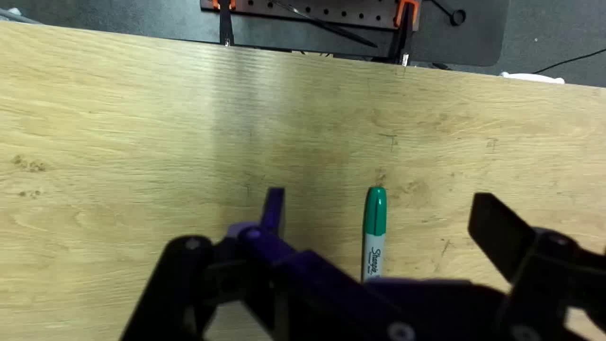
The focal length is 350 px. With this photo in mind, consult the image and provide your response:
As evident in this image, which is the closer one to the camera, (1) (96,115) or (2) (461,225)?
(1) (96,115)

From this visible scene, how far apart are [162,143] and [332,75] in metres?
0.178

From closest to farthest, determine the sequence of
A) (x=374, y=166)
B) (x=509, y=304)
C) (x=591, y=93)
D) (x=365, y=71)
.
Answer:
(x=509, y=304)
(x=365, y=71)
(x=374, y=166)
(x=591, y=93)

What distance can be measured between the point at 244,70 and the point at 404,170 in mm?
203

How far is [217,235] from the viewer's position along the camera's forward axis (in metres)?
0.361

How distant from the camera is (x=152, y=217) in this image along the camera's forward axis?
0.343 m

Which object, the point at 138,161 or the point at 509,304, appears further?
the point at 138,161

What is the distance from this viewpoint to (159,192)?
1.114 feet

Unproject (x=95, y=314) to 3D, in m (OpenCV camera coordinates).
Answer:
(-0.213, 0.145, 0.353)

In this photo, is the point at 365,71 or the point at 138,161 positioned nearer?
the point at 138,161

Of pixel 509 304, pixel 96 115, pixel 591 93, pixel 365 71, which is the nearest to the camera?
pixel 509 304

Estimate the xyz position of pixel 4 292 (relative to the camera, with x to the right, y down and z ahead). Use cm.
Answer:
(-28.7, 11.5, 33.1)

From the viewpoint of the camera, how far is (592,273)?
109 millimetres

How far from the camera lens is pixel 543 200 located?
1.449ft

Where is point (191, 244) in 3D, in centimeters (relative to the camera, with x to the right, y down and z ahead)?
(-3.5, 2.2, 10.6)

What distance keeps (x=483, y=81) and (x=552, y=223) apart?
22.0cm

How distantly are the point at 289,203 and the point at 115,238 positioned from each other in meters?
0.175

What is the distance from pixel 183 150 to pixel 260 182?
8.1cm

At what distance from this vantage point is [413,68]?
1.200ft

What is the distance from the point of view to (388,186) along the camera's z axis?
391 mm

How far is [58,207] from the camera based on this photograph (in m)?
0.324

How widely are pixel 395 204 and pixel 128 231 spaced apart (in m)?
0.284

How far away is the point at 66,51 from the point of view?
297 mm
